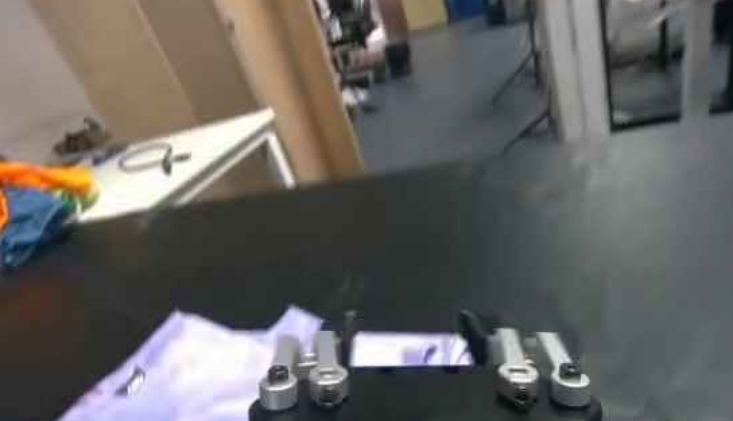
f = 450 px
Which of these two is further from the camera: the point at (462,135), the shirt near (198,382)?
point at (462,135)
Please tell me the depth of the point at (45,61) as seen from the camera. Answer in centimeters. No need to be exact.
382
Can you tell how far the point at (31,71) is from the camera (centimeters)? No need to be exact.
370
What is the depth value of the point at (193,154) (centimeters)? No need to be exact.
112
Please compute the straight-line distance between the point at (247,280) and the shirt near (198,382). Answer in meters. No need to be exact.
0.18
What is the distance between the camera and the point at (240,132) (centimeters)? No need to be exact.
120
